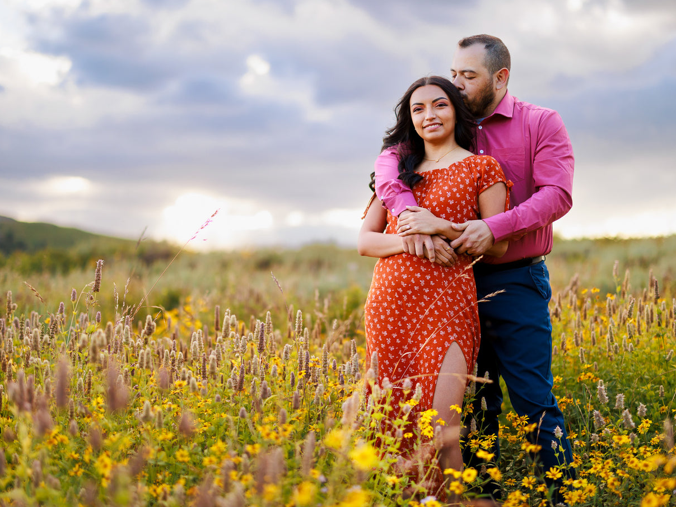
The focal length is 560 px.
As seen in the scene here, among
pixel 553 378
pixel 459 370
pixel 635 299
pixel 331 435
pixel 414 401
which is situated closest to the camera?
pixel 331 435

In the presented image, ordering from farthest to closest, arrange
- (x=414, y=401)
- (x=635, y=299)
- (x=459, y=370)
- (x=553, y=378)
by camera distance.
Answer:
1. (x=635, y=299)
2. (x=553, y=378)
3. (x=459, y=370)
4. (x=414, y=401)

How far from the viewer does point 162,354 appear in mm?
3890

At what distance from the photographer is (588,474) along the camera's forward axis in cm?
366

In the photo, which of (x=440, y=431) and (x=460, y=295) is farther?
(x=460, y=295)

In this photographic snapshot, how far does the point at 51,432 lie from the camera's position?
2.34m

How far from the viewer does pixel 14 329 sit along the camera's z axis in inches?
163

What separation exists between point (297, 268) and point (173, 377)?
653 inches

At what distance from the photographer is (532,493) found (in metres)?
3.52

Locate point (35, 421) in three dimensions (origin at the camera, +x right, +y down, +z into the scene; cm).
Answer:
(-117, 65, 219)

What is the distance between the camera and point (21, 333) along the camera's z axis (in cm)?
436

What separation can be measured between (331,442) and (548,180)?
98.8 inches

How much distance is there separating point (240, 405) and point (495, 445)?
6.16 ft

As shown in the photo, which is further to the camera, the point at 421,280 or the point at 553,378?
the point at 553,378

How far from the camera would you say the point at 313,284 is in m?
12.0

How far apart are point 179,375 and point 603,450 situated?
10.5 ft

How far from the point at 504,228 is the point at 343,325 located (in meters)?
2.90

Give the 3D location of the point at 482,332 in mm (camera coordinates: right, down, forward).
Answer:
(1023, 558, 3933)

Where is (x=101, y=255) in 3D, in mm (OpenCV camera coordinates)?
(-8463, 79, 20186)

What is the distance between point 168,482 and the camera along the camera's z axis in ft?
8.72

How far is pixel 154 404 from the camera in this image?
3.35m

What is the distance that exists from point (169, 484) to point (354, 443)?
889 mm
